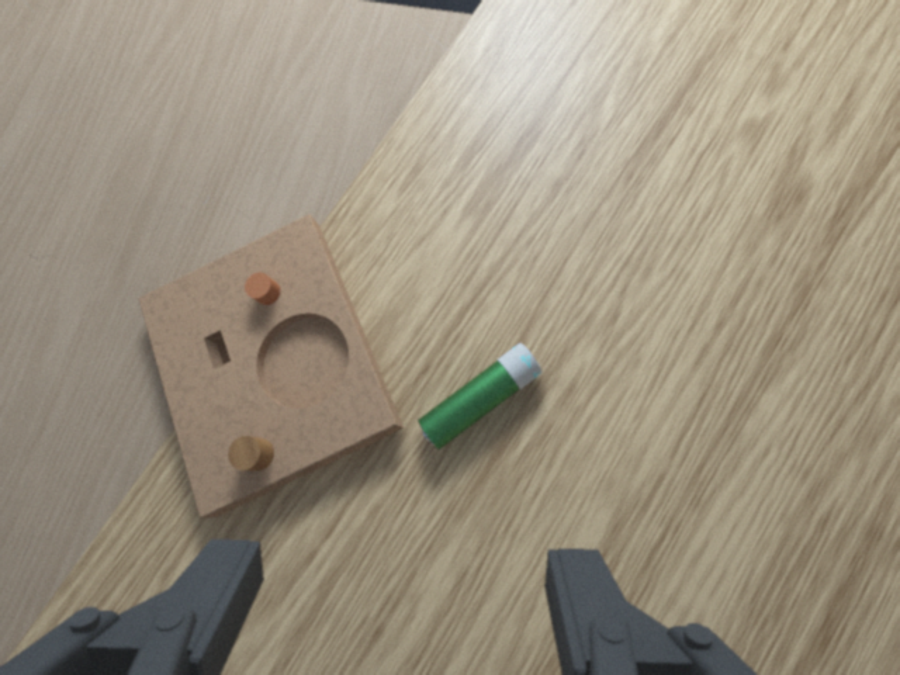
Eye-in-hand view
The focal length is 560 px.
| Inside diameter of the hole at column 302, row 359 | 40mm |
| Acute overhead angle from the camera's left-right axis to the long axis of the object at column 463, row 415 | 36° |
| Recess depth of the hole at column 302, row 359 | 6mm |
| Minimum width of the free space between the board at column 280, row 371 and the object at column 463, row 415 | 8mm |
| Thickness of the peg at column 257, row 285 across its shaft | 11mm |
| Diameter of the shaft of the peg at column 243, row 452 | 13mm |
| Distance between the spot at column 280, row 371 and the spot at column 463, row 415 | 81mm |
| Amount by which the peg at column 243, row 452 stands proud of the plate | 12mm |
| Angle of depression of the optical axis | 72° |
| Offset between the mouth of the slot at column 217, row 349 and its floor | 9mm |
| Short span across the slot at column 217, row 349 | 8mm |
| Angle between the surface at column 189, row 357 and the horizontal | 0° |
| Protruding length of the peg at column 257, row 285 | 9mm |
